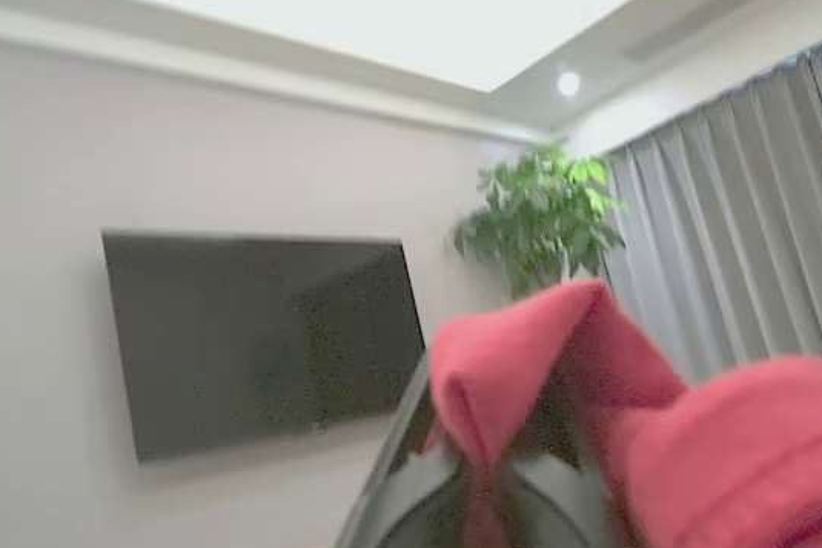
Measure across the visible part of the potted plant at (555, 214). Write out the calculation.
True span ≈ 75.6 cm
Opposite edges: (455, 245), (611, 198)
Span in pixels = √((611 - 455)² + (245 - 198)²) = 163 px
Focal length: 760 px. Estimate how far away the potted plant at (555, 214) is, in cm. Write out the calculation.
Distance = focal length × true span / span in pixels = 760 × 75.6 / 163 = 352.5 cm
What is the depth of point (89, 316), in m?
2.266
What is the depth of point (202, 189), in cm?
268.1
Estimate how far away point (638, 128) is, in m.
4.000
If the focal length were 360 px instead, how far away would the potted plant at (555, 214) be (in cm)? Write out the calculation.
Distance = focal length × true span / span in pixels = 360 × 75.6 / 163 = 167.0 cm
